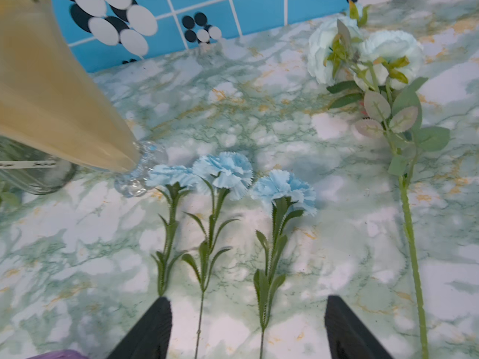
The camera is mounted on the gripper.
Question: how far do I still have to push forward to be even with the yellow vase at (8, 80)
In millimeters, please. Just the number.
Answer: 140

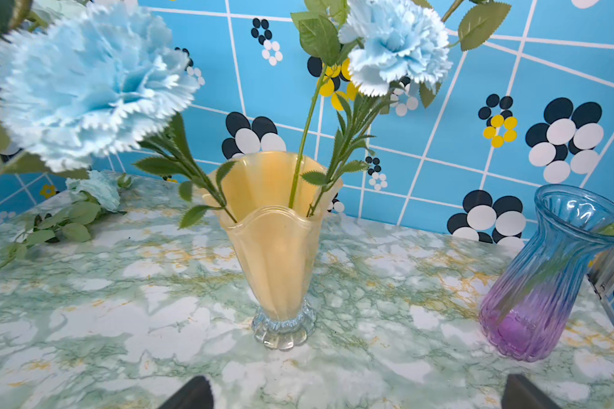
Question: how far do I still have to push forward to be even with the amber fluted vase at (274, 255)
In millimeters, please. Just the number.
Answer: 204

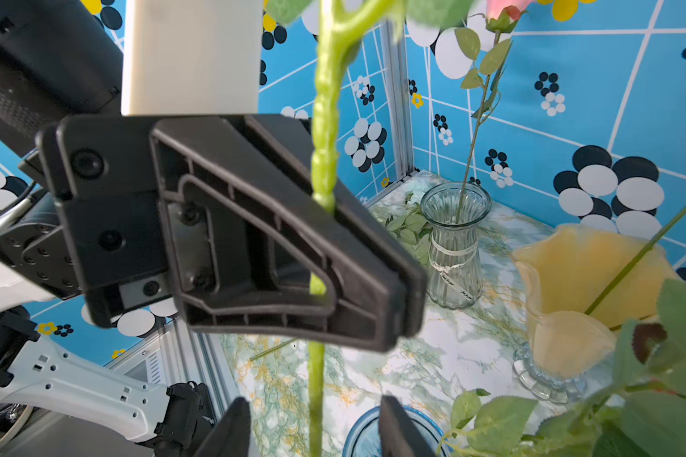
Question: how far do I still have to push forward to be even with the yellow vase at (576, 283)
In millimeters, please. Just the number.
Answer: 249

